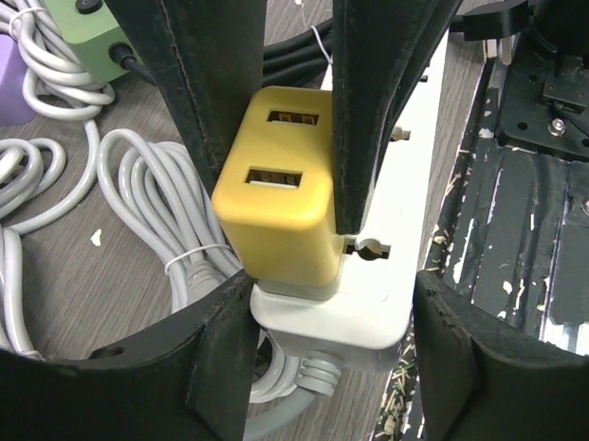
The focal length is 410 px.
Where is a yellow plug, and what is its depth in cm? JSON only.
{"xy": [272, 193], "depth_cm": 8.7}
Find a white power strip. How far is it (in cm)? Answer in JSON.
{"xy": [351, 326], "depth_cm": 11.5}
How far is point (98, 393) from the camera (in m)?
0.050
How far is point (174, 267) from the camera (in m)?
0.222
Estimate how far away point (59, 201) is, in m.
0.255
